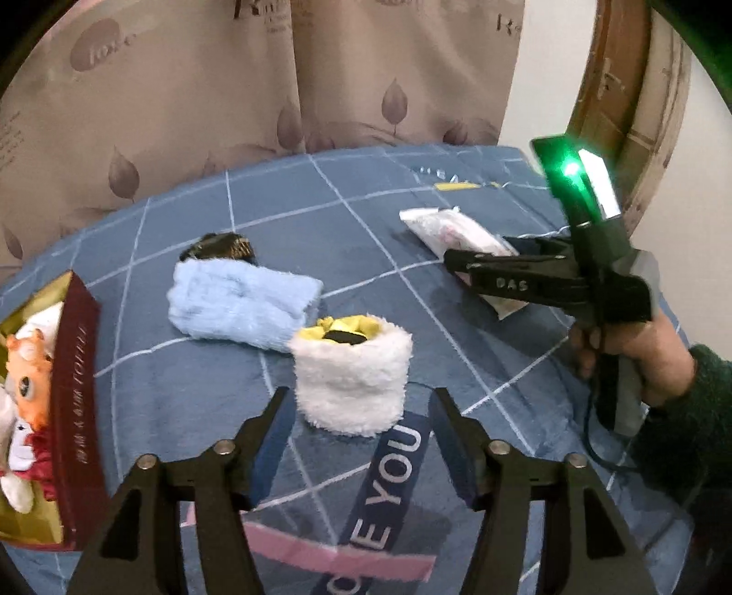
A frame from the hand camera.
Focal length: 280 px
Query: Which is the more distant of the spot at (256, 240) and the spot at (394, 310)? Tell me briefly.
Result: The more distant is the spot at (256, 240).
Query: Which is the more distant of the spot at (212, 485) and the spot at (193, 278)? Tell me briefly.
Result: The more distant is the spot at (193, 278).
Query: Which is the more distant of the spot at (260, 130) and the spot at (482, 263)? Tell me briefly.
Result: The more distant is the spot at (260, 130).
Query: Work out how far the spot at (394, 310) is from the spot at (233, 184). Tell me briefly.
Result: Around 28.2 cm, point to point.
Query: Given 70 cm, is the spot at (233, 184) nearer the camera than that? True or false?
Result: true
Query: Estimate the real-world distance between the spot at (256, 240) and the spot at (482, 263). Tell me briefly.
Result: I get 20.0 cm.
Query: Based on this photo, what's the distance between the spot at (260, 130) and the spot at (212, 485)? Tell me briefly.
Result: They're about 43.2 cm apart.
